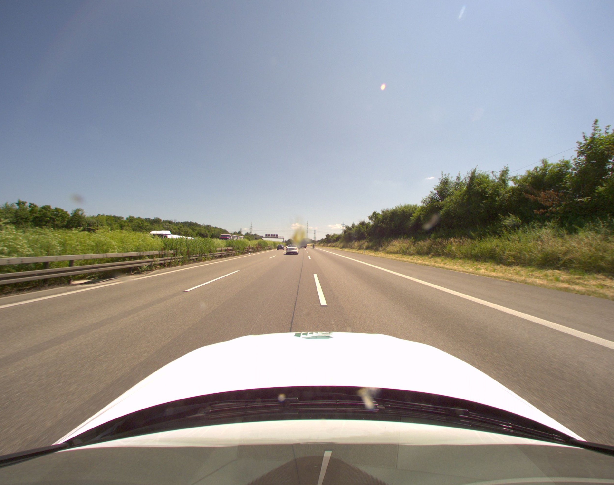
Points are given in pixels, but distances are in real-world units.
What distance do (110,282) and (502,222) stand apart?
2359 centimetres

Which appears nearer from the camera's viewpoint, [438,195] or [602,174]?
[602,174]

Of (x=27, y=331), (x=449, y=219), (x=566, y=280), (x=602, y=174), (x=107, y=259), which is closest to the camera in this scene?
(x=27, y=331)

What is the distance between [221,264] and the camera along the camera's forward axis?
19002 mm

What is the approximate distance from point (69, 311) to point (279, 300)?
16.1 ft

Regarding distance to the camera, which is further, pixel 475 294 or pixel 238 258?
pixel 238 258

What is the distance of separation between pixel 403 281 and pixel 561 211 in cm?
1289

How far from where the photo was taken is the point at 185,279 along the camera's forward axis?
36.2ft

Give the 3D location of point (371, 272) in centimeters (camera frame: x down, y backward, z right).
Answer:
(155, -1221, 335)

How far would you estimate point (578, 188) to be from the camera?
46.5ft

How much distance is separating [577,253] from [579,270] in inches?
33.0

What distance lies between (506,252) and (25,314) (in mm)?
19761

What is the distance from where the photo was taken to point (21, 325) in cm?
476

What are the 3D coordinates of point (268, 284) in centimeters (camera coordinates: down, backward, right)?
(157, -901, -145)

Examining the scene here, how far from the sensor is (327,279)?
32.9 feet

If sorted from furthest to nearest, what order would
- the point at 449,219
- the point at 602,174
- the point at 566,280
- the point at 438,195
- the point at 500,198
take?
the point at 438,195 > the point at 449,219 > the point at 500,198 > the point at 602,174 > the point at 566,280

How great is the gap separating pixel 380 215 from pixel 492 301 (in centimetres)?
4266

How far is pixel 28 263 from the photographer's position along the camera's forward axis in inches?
306

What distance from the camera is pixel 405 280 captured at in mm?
9640

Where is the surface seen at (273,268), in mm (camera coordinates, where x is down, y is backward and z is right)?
(1644, -14897, -2073)

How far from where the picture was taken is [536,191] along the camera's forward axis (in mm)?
15485

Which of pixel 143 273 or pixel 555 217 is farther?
pixel 555 217

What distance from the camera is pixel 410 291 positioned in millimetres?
7347
